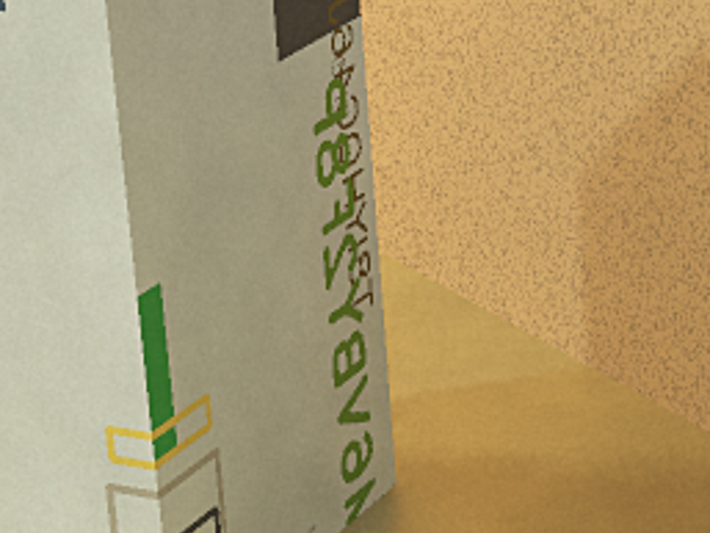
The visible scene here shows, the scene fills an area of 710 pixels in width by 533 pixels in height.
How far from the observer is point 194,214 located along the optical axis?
0.56 meters

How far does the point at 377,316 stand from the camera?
0.63m

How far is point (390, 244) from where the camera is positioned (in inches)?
30.66

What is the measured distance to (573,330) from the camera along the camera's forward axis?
2.308 ft

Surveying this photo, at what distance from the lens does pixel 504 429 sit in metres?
0.67

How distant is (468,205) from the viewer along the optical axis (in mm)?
735

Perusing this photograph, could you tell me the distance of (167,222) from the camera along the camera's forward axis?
54.9cm
